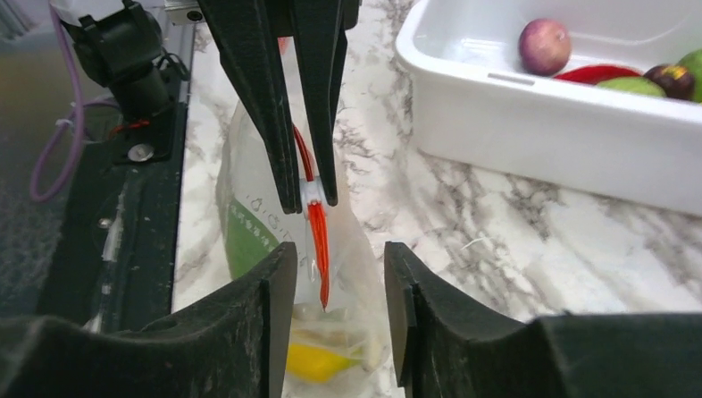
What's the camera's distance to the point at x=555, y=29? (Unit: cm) 50.9 cm
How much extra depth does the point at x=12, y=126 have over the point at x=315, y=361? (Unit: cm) 24.4 cm
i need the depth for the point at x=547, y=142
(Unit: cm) 37.1 cm
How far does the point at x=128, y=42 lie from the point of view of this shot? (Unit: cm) 43.1 cm
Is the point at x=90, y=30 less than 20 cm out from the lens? no
